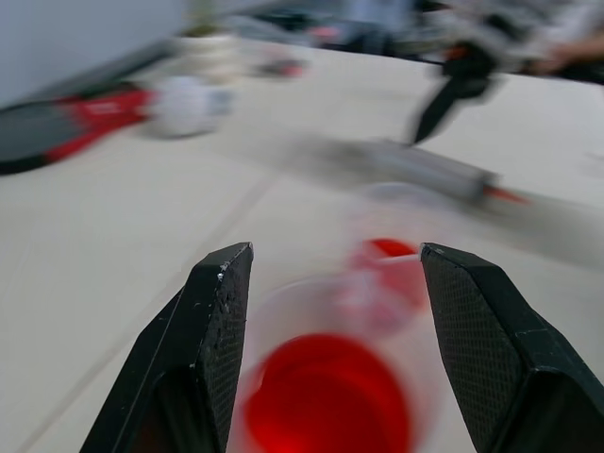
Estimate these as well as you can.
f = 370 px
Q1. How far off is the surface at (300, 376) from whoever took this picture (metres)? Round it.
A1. Estimated at 0.21 m.

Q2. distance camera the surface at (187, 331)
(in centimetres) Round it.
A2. Around 6 cm.

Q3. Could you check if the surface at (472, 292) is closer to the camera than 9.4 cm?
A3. yes

